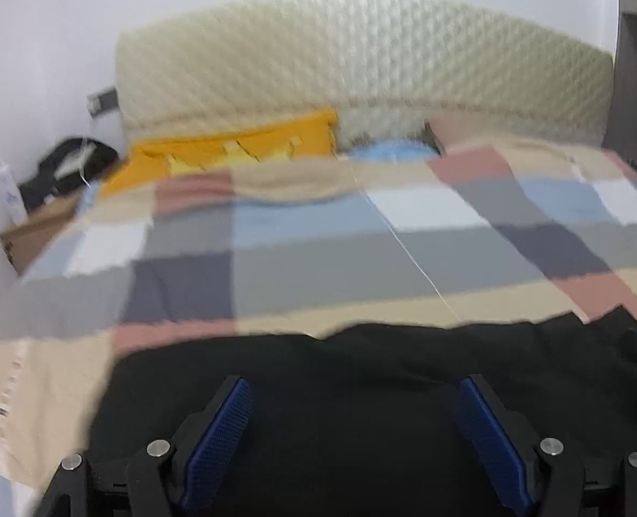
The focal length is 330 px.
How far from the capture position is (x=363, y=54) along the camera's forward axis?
83.1cm

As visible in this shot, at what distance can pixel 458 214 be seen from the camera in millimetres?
575

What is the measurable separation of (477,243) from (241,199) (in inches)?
17.51

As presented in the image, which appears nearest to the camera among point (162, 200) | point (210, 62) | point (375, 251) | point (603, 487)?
point (603, 487)

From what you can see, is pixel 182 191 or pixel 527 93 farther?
pixel 527 93

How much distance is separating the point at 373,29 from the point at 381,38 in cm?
3.5

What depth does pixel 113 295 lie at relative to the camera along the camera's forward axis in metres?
0.445

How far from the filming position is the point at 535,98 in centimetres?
83.8

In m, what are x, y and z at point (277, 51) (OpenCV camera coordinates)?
(-0.135, -0.599, 0.819)

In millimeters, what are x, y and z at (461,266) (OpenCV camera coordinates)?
(207, 9, 451)

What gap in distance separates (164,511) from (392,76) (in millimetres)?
1036

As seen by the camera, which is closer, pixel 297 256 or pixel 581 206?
pixel 297 256

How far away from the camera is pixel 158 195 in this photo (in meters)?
0.652

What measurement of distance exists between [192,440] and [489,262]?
0.484 m

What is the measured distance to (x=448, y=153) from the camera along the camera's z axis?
2.543 ft

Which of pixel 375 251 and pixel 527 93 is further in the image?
pixel 527 93

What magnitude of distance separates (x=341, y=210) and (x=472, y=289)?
0.938 feet

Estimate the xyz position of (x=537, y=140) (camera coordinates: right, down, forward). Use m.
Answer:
(0.598, -0.350, 0.739)

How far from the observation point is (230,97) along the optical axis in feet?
2.898

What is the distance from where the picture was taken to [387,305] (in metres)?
0.399

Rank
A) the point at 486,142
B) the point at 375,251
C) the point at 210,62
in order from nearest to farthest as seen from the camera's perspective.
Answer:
the point at 375,251 < the point at 486,142 < the point at 210,62

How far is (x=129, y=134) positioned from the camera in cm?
91.7

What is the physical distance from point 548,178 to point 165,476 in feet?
2.858
